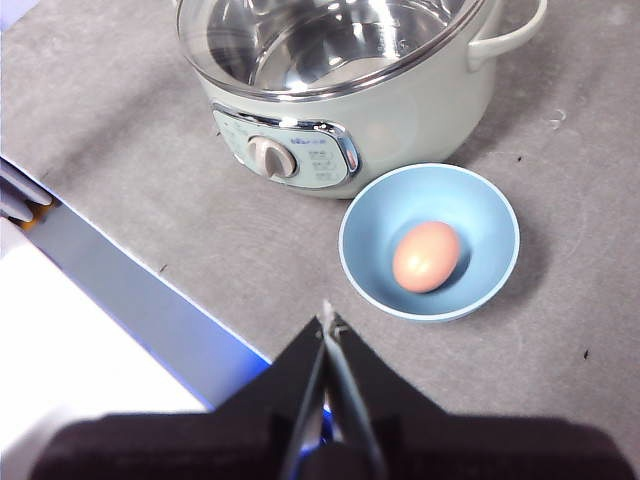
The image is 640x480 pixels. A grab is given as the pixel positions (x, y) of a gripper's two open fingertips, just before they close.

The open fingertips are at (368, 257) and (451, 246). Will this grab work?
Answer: No

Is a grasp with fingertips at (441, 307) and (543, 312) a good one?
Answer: No

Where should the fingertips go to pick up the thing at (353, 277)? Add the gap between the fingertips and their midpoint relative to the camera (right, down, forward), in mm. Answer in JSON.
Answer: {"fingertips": [[434, 252], [528, 244]], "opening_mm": 65, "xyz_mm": [111, 7, 327]}

